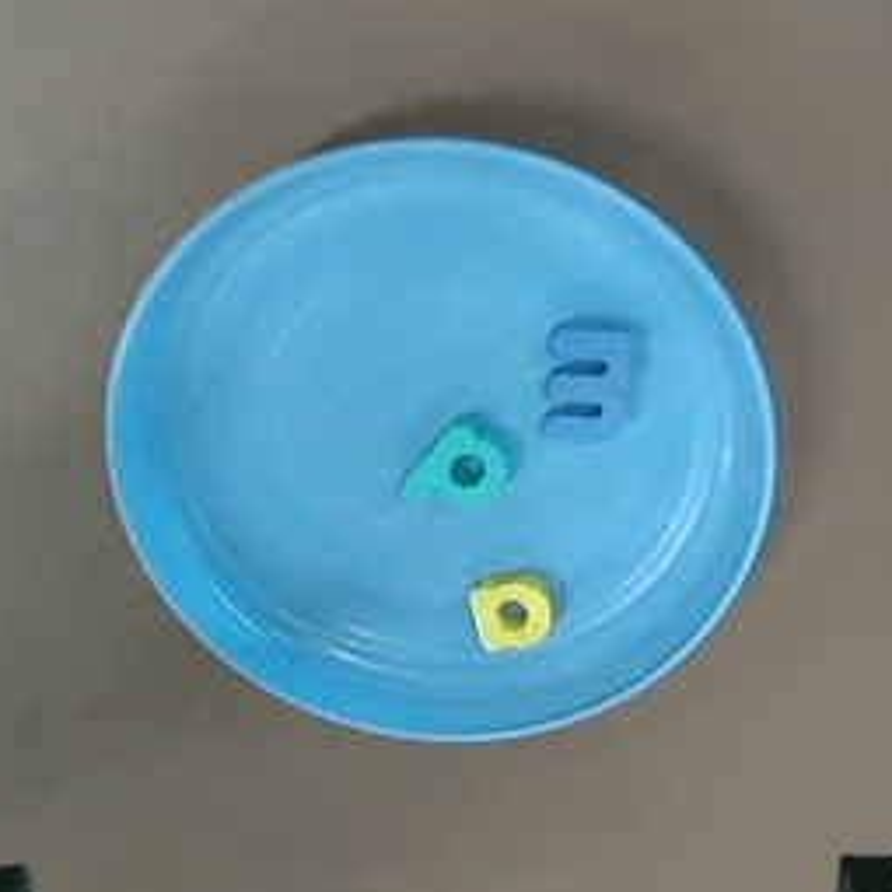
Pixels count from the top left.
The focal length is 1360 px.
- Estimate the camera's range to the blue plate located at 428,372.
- about 411mm
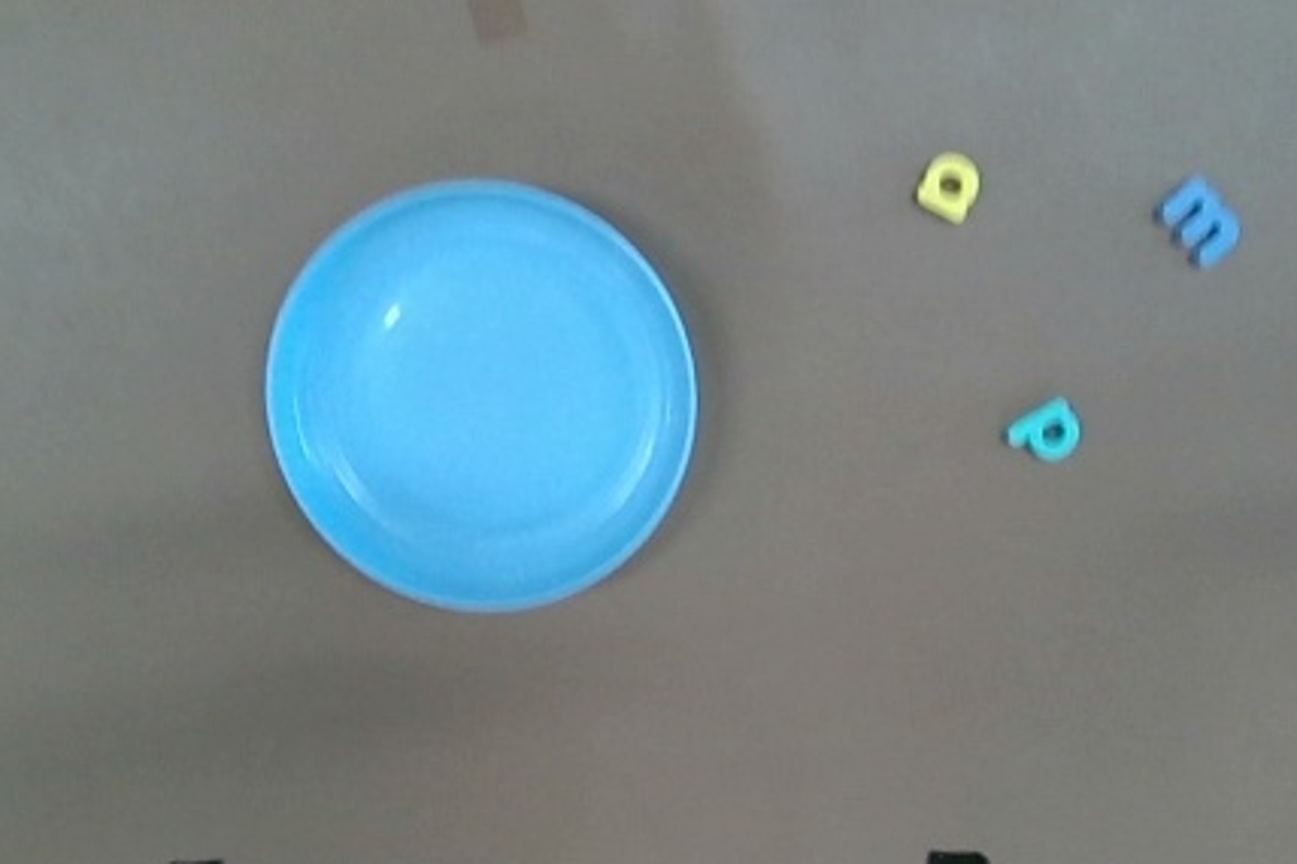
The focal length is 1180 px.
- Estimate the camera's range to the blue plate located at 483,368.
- about 555mm
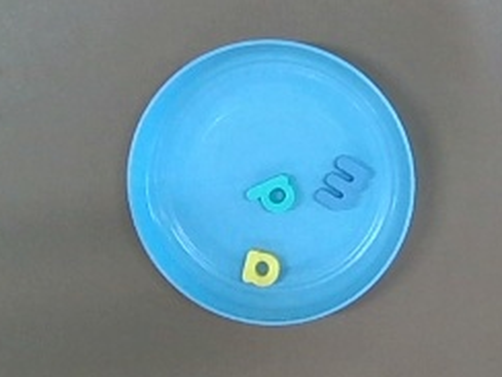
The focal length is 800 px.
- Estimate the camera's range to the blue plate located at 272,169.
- about 563mm
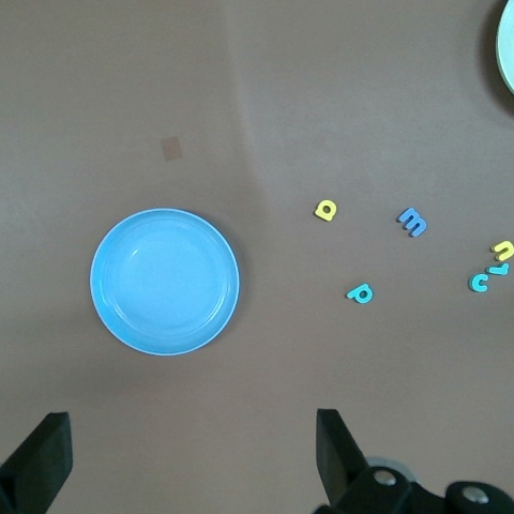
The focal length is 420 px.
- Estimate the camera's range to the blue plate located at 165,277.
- about 568mm
